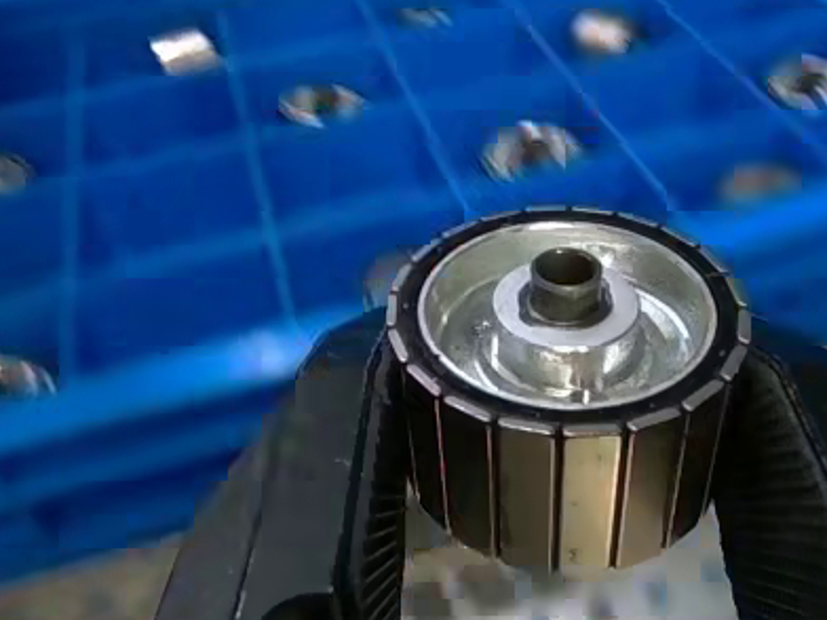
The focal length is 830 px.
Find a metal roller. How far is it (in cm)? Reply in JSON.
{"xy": [570, 344], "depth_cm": 7.6}
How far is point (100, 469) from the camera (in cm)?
16.9
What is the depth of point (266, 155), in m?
0.273
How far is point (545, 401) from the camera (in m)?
0.075
